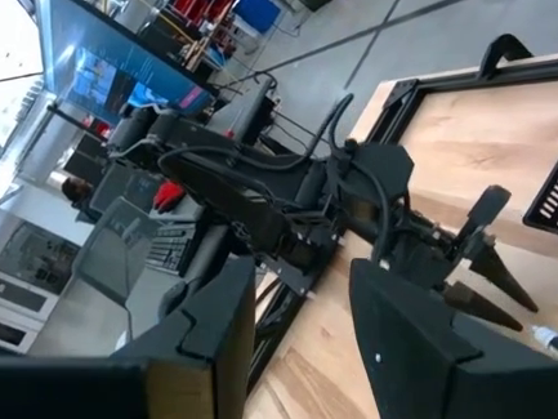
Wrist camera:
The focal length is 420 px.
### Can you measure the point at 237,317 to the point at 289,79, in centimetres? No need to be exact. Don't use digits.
Four hundred sixty-five centimetres.

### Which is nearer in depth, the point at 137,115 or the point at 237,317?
The point at 237,317.

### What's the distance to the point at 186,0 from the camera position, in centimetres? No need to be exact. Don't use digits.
Four hundred fifty-one centimetres.

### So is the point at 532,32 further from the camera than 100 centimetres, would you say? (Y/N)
Y.

